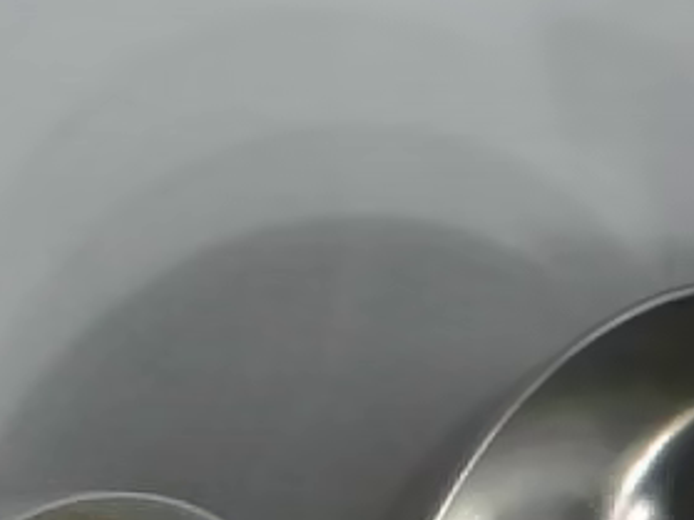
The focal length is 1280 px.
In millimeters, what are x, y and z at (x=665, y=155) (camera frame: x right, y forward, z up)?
(102, 404, 34)

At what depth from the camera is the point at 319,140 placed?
0.357 metres

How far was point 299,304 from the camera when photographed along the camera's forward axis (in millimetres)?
347

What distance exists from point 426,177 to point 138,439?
109 millimetres

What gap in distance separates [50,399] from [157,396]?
2.5 cm

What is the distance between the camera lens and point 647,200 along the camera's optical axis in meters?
0.399

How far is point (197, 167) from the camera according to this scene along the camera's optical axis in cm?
34.2

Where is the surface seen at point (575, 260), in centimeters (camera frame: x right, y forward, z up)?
(6.9, 38.4, 0.0)

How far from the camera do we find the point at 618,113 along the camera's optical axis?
1.311 ft

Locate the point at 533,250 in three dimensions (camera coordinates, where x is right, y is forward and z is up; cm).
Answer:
(5.5, 37.9, 0.3)

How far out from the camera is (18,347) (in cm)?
31.7

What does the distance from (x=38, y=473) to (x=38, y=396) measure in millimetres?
18

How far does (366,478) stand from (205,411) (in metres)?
0.048

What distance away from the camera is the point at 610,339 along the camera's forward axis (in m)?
0.288

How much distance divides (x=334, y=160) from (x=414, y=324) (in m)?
0.050

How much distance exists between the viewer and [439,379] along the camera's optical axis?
0.360 m

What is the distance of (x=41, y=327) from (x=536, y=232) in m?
0.143

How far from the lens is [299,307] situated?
34.7 cm
